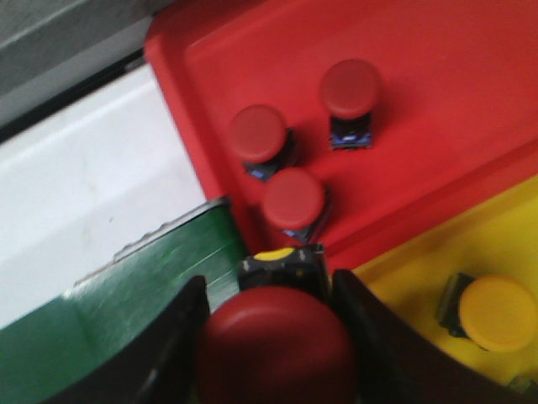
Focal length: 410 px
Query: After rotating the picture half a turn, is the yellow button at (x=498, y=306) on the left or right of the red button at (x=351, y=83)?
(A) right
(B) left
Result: B
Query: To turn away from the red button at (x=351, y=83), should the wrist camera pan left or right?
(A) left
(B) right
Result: A
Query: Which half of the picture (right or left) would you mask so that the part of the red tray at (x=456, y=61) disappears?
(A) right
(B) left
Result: A
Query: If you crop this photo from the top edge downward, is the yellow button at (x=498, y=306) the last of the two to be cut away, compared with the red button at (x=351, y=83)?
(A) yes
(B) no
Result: A
